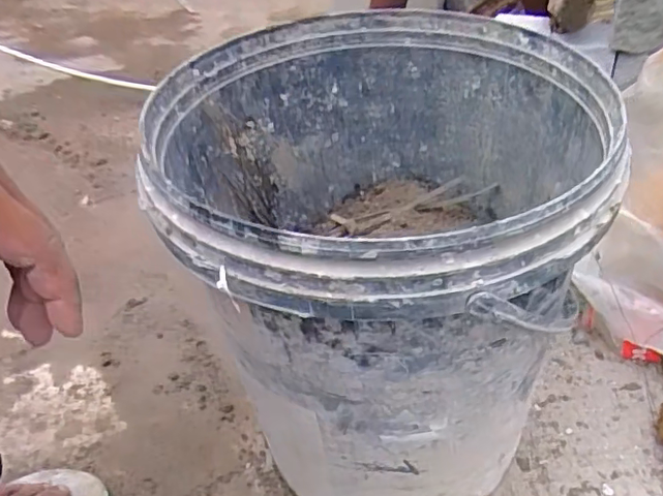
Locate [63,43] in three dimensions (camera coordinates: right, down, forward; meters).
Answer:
(-0.645, -0.490, 1.544)

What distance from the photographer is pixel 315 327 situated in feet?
1.08

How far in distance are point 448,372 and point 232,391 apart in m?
0.39

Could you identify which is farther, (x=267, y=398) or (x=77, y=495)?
(x=267, y=398)

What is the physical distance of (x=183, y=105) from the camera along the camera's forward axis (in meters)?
0.45

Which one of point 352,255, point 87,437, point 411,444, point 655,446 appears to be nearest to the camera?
point 352,255

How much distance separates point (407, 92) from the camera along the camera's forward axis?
1.751 feet

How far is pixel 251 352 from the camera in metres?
0.39

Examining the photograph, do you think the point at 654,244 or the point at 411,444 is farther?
the point at 654,244

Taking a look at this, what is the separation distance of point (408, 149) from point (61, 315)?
36.7 centimetres

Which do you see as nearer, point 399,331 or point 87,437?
point 399,331

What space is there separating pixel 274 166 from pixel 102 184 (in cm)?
61.8

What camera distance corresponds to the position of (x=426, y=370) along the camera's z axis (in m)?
0.35

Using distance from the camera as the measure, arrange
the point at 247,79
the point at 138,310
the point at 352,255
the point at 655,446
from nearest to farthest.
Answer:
1. the point at 352,255
2. the point at 247,79
3. the point at 655,446
4. the point at 138,310

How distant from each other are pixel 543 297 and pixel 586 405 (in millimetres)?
338

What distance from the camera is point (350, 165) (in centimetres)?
58.6

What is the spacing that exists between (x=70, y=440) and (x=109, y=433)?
40 mm

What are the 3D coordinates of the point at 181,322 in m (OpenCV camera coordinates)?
(-0.194, 0.101, 0.779)

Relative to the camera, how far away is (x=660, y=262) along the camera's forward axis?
60.5cm

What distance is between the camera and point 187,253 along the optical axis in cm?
32.9

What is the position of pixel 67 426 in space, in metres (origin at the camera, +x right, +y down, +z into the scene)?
(-0.296, 0.204, 0.673)

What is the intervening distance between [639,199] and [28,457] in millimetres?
720

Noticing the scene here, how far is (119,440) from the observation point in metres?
0.65
